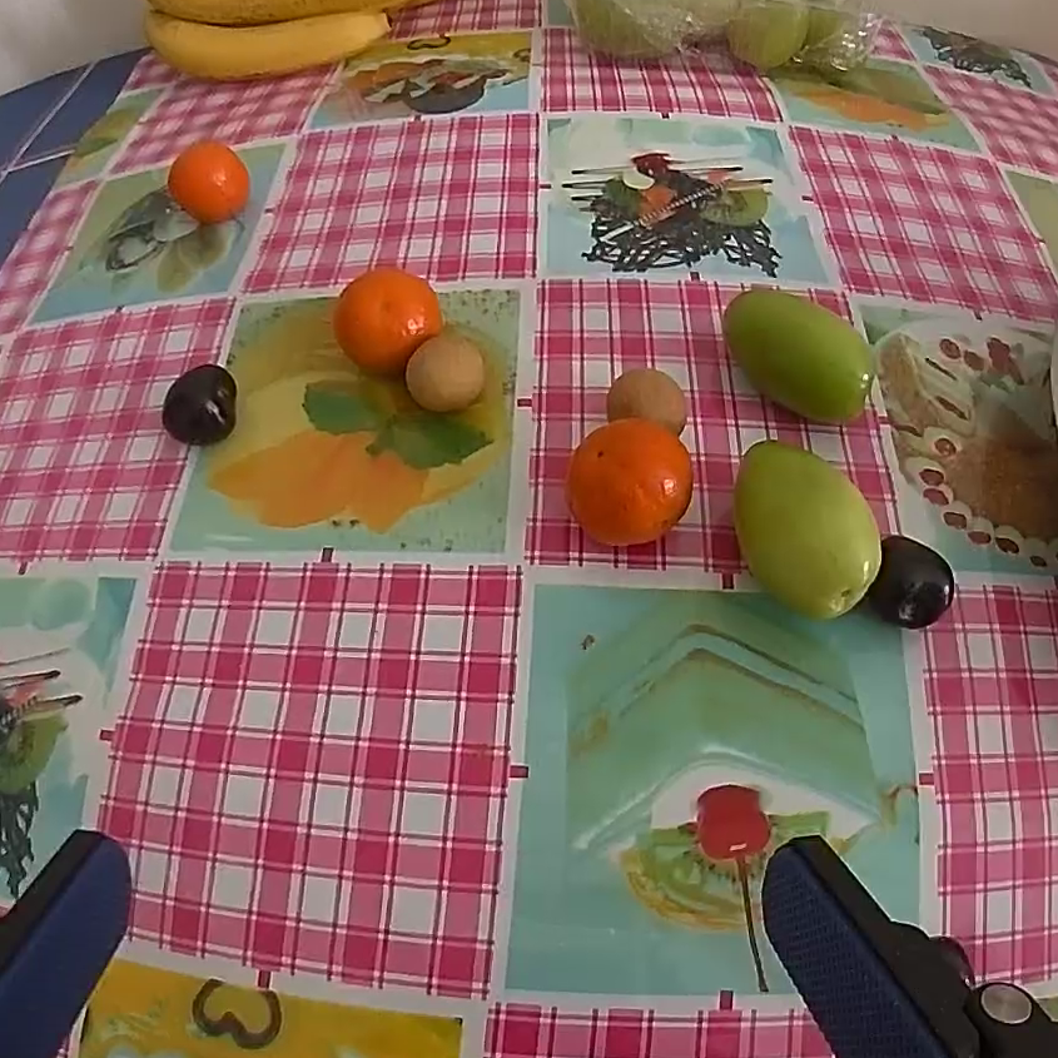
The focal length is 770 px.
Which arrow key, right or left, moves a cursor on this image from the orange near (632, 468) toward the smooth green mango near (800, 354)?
Right

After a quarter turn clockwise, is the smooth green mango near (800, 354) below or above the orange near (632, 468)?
Below

